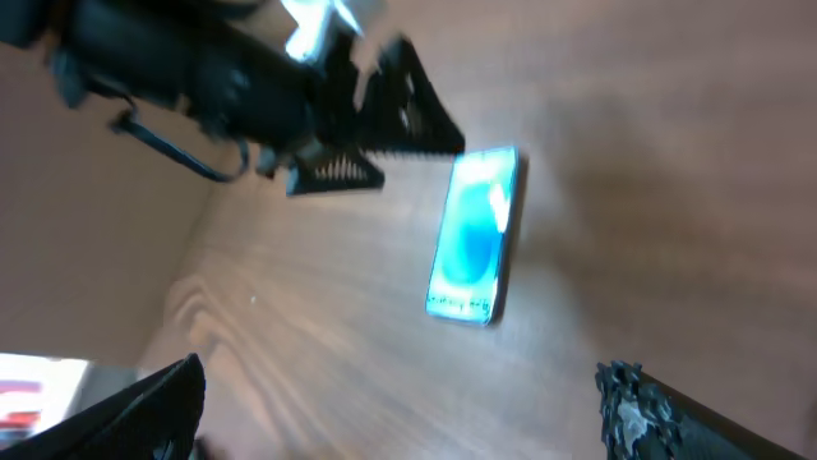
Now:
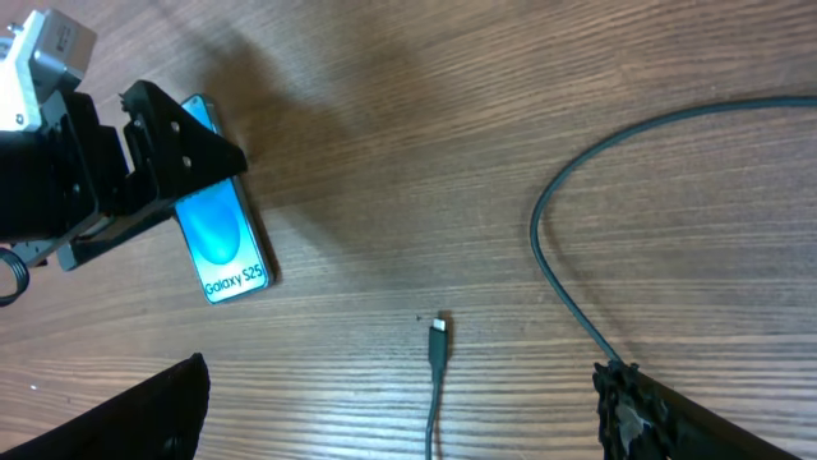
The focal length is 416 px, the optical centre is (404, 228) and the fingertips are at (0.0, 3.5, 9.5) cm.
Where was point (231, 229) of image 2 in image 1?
[482, 260]
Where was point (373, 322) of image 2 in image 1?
[567, 410]
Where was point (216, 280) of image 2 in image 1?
[442, 293]
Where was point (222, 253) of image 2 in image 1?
[461, 274]
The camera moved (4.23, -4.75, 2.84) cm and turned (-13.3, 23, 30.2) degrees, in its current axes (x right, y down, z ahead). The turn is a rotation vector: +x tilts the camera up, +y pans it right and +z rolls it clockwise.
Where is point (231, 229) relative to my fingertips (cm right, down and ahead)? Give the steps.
Same point in image 1: (482, 260)
Lens distortion: small
Corrected for the turn = (482, 260) rotated by (13.3, -23, -30.2) degrees = (299, 166)
Parallax in x = 299 - 231 = 68 px
Pixels from centre = 299 - 404 = -105 px
Depth = (focal length · move right - pixels from centre · move ahead) / parallax = (416 · 4.23 - (-105) · 2.84) / 68 = (1759.68 - (-298.2)) / 68 = 2057.88 / 68 = 30.3 cm
Right of the camera = (x - centre x) · depth / focal length = (231 - 404) · 30.3 / 416 = -12.6 cm
Down from the camera = (y - centre y) · depth / focal length = (229 - 228) · 30.3 / 416 = 0.1 cm
From the fingertips = (right, down, depth) - fingertips = (-12.6, 0.1, 30.3) - (0.0, 3.5, 9.5) = (-12.6, -3.4, 20.8) cm
Would the fingertips close on that exact spot? no
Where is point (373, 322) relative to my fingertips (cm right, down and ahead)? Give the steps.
Same point in image 1: (567, 410)
Lens distortion: small
Corrected for the turn = (567, 410) rotated by (13.3, -23, -30.2) degrees = (431, 245)
Parallax in y = 245 - 322 = -77 px
Pixels from centre = 245 - 228 = 17 px
Depth = (focal length · move down - pixels from centre · move ahead) / parallax = (416 · (-4.75) - 17 · 2.84) / (-77) = (-1976 - 48.28) / (-77) = -2024.28 / (-77) = 26.3 cm
Right of the camera = (x - centre x) · depth / focal length = (373 - 404) · 26.3 / 416 = -2.0 cm
Down from the camera = (y - centre y) · depth / focal length = (322 - 228) · 26.3 / 416 = 5.9 cm
From the fingertips = (right, down, depth) - fingertips = (-2.0, 5.9, 26.3) - (0.0, 3.5, 9.5) = (-2.0, 2.4, 16.8) cm
Would the fingertips close on that exact spot? no
